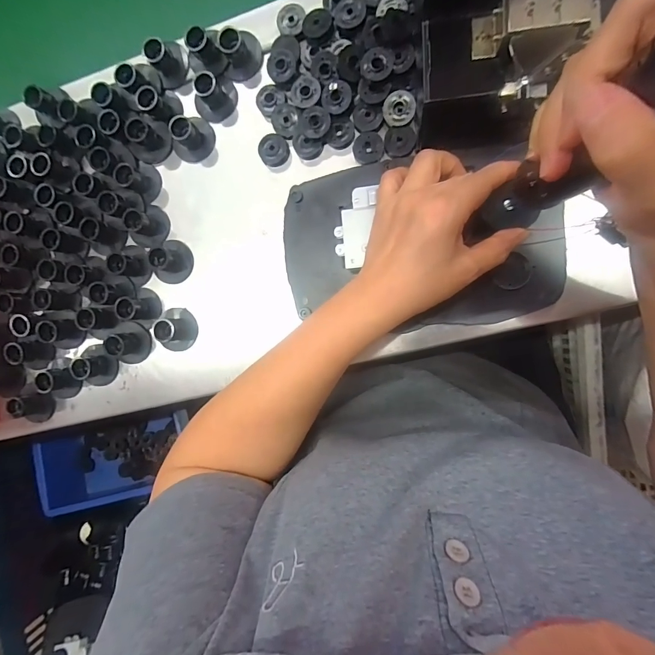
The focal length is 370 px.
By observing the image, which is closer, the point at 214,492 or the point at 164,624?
the point at 164,624

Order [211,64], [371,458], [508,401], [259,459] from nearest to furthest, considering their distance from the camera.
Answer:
1. [371,458]
2. [259,459]
3. [211,64]
4. [508,401]

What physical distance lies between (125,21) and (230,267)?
43.3cm

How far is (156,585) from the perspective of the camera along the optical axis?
0.666ft

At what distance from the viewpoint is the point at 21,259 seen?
37.4cm

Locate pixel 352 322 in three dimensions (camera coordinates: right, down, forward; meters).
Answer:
(0.018, -0.004, 0.268)

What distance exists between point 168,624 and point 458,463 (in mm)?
183

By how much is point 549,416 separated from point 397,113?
346mm

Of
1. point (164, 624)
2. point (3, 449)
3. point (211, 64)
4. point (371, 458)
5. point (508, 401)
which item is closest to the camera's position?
point (164, 624)

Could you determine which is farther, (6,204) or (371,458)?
(6,204)

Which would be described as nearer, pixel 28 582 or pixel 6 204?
pixel 6 204

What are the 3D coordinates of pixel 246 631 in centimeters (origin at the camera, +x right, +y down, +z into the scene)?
(-3.9, 14.6, 18.0)

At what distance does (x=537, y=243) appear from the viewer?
299mm

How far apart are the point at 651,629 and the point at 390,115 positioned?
0.365m

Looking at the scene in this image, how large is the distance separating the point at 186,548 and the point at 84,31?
77.9 cm

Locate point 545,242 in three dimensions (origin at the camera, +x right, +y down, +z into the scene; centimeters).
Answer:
(17.2, -6.8, 29.7)

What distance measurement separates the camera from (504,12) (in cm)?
22.1

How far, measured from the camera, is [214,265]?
0.753 meters

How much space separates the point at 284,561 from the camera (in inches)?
8.07

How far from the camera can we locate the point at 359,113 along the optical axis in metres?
0.329

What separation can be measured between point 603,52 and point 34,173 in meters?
0.444

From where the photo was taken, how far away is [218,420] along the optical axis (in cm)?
29.8

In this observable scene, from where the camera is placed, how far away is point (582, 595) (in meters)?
0.187
